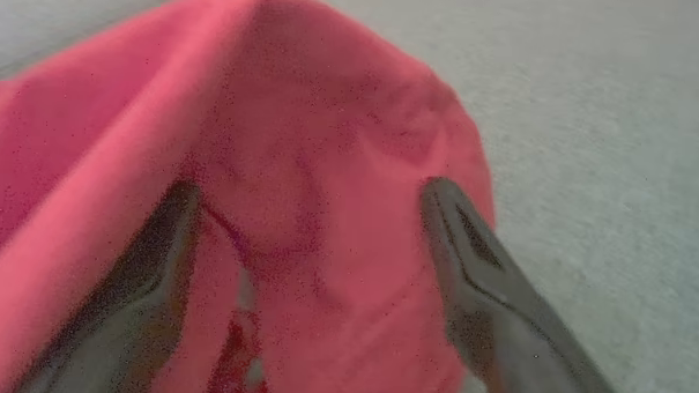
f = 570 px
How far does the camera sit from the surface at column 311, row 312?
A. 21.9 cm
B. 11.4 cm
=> B.
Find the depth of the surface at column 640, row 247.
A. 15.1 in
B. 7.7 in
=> B.
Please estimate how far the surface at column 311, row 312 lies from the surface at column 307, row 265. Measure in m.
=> 0.009 m
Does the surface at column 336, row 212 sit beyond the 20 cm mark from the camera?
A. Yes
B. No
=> B.
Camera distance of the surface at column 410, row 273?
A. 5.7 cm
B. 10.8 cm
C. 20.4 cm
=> B.
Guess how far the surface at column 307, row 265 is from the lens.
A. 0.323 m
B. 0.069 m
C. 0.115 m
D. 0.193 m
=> C.
